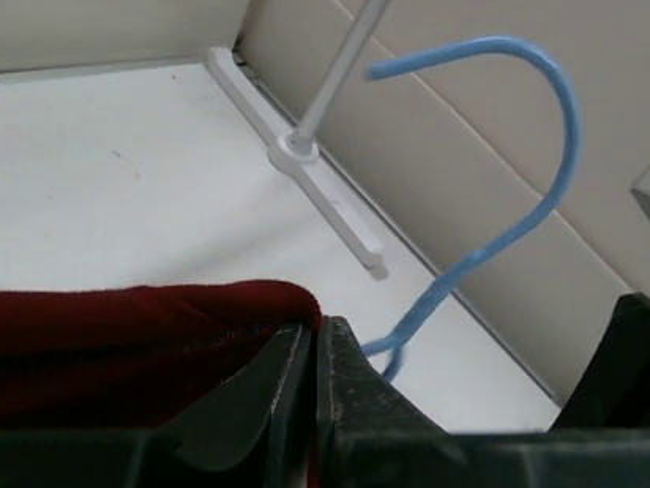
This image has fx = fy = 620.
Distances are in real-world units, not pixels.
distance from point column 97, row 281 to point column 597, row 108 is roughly 21.2in
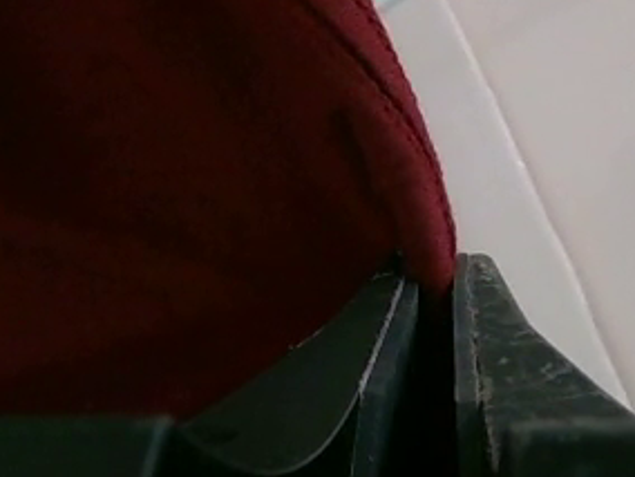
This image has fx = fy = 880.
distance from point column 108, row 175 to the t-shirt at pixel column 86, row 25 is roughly 1.0in
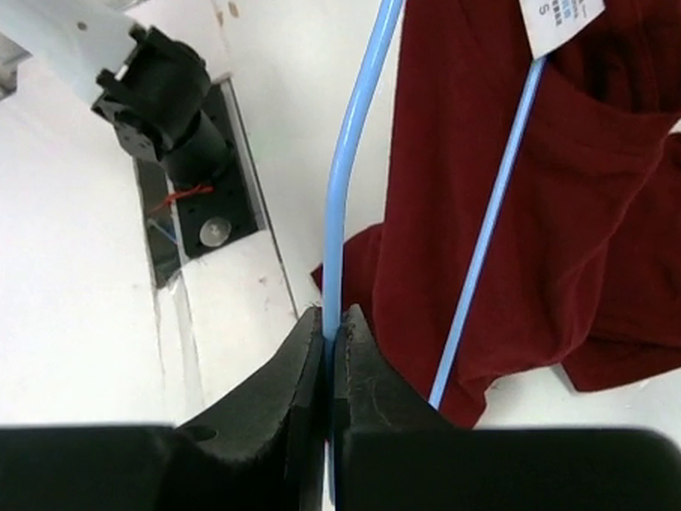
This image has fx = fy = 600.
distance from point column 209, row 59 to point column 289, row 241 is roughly 10.7in
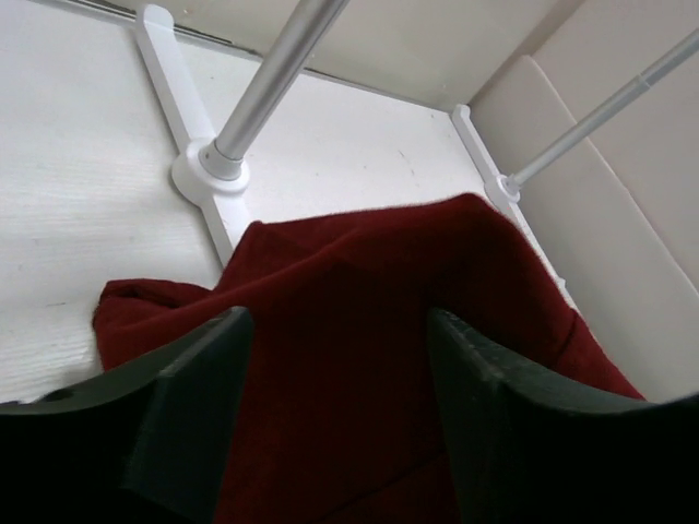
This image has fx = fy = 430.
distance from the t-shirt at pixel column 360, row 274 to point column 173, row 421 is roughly 3.2in
